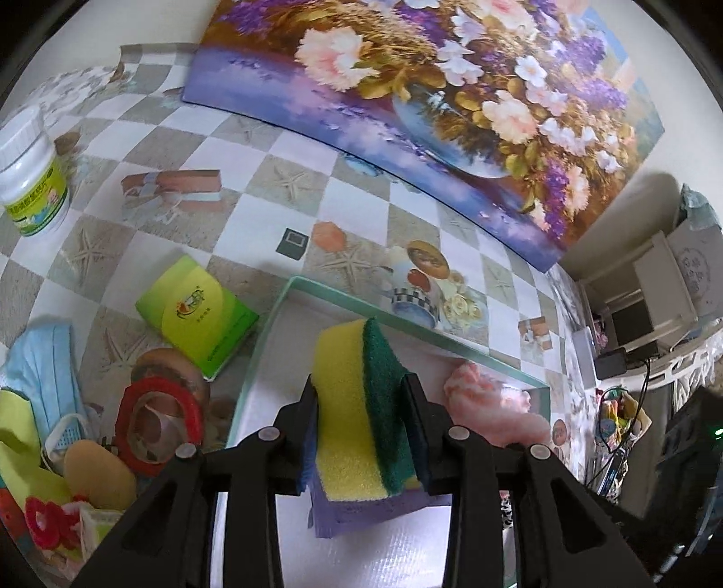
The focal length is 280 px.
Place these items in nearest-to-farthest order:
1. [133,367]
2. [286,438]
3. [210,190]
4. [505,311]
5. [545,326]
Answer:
[286,438] < [133,367] < [210,190] < [505,311] < [545,326]

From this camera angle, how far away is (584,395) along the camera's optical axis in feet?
1.22

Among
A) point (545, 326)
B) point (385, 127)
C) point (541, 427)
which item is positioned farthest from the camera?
point (545, 326)

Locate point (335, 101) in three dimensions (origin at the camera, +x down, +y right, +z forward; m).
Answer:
(-0.218, -0.025, 0.228)

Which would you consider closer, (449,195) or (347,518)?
(347,518)

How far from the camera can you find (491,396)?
0.606 feet

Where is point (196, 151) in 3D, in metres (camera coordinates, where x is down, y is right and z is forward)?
(-0.146, -0.151, 0.191)

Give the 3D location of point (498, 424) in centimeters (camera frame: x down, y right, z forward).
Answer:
(7.8, 9.5, 16.3)

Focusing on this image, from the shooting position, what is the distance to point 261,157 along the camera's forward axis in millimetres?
222

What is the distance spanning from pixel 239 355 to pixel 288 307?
4.5cm

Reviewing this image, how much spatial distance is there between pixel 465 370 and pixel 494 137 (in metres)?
0.26

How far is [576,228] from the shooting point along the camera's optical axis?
333mm

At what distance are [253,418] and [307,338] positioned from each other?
6.3 cm

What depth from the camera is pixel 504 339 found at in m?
0.28

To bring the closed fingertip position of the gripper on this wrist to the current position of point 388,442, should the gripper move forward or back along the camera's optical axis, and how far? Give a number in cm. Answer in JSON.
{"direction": "back", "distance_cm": 3.8}

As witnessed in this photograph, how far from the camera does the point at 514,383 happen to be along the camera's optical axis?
0.816 ft

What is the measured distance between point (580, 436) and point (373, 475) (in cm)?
47.0

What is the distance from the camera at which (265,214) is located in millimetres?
202

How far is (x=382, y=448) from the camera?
0.09 meters

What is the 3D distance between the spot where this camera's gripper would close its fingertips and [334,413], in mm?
37

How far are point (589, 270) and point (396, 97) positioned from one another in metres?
0.61

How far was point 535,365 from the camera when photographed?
305mm

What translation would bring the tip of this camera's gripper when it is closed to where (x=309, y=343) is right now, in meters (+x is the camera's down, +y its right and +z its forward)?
(-0.013, -0.033, 0.049)

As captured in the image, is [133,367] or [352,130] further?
[352,130]

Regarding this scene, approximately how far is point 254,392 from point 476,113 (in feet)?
1.11

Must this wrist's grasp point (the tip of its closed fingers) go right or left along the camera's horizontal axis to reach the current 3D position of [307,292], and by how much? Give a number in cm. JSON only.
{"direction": "left", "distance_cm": 3.3}

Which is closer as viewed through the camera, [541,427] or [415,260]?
[541,427]
